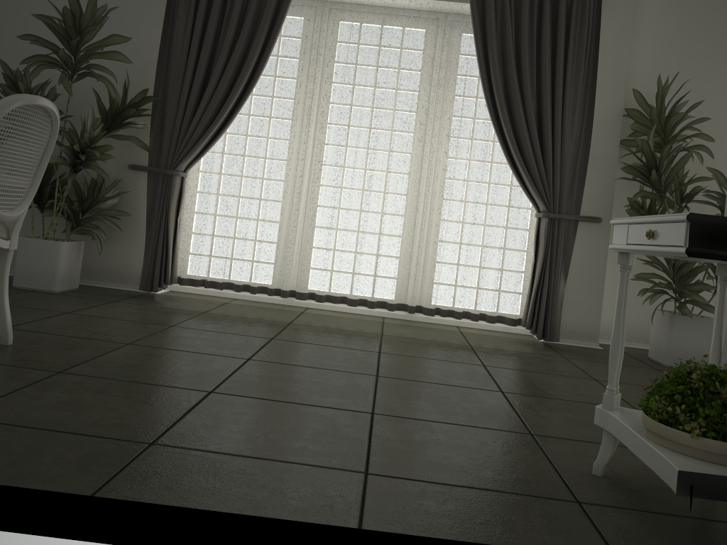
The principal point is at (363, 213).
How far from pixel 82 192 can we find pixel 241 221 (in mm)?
1178

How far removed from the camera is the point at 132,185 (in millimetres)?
4903

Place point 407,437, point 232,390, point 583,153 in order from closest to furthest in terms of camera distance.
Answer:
point 407,437 → point 232,390 → point 583,153

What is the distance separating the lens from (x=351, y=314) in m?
4.95

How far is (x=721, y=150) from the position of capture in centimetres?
499

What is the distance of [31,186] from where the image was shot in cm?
273

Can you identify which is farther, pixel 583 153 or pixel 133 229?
pixel 133 229

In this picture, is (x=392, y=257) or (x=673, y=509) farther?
(x=392, y=257)

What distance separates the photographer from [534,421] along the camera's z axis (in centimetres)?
248

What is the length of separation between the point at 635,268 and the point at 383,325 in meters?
2.10

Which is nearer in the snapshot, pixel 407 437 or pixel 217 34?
pixel 407 437

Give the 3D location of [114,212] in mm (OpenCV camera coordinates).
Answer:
(-1845, -5, 4647)

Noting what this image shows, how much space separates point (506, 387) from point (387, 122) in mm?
2401

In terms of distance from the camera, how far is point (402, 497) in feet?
5.29

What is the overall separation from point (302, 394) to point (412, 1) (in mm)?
3321

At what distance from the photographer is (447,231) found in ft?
15.6

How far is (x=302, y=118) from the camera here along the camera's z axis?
4828 millimetres

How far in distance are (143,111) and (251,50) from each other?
2.95ft

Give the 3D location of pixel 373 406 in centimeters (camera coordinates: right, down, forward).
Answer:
(4, 75, 242)

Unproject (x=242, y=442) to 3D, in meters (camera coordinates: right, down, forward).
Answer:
(-0.36, 0.69, 1.87)

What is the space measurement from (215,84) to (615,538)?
3932mm

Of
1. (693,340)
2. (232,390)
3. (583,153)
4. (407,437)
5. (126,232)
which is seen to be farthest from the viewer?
(126,232)

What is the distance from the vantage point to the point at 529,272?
4.72 meters
